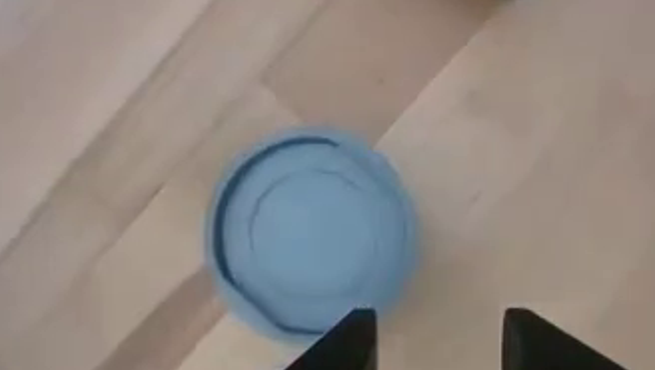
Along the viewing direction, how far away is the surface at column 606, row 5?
8.8 inches
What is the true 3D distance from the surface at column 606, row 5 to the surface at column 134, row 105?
6.8 inches
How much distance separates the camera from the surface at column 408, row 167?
9.0 inches
